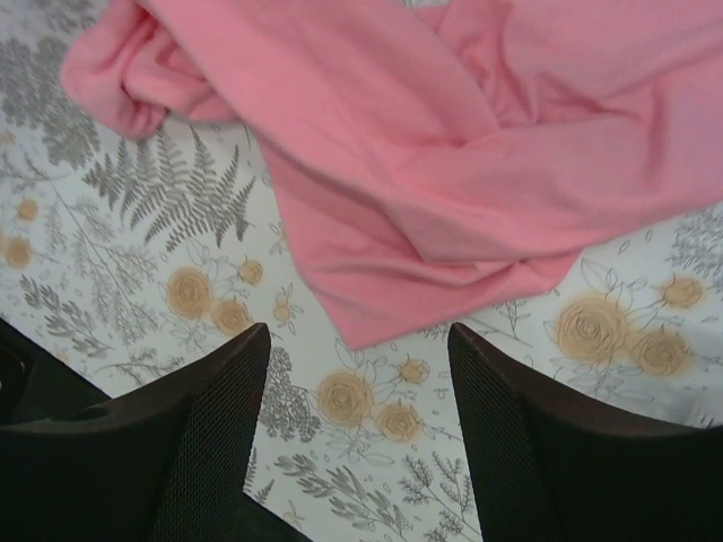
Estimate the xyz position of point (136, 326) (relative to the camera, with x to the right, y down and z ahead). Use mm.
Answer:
(-184, 41, 359)

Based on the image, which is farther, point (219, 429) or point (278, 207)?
point (278, 207)

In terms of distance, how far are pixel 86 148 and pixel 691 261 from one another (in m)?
0.45

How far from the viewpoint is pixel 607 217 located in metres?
0.27

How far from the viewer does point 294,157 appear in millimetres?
281

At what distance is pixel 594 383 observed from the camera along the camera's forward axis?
0.916 ft

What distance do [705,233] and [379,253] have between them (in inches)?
7.84

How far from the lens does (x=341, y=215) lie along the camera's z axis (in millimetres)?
311

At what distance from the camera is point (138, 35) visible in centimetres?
30.8

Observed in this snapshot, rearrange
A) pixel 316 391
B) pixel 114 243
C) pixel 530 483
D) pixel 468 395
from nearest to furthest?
pixel 530 483 → pixel 468 395 → pixel 316 391 → pixel 114 243

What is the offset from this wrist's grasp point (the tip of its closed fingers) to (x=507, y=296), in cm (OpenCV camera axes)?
(9.5, -0.6, 13.6)

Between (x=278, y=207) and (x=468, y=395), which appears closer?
(x=468, y=395)

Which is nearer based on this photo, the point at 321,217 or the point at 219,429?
the point at 219,429

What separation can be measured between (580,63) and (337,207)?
0.588ft

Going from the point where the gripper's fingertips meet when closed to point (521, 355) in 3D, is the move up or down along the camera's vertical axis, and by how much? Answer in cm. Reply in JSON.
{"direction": "down", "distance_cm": 3.3}

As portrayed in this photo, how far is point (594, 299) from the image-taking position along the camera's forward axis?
0.28 meters

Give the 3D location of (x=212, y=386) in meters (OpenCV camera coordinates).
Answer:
(-0.032, 0.024, 0.094)

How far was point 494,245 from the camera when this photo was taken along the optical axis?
0.28 meters

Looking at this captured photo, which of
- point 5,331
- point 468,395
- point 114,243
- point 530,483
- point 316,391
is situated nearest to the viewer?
point 530,483

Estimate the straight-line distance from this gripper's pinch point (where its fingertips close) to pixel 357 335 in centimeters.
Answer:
16.6

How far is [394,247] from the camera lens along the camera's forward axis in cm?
30.6

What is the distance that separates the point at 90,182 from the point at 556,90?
0.36m

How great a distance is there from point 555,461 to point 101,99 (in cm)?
35.4

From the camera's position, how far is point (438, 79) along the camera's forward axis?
26.8 centimetres

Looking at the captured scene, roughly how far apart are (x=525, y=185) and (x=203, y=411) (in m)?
0.25

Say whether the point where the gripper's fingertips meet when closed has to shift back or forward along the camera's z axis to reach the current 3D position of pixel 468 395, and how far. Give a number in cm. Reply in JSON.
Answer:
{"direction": "back", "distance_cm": 2.6}

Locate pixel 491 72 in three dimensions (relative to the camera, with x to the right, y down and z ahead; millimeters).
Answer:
(85, -132, 287)
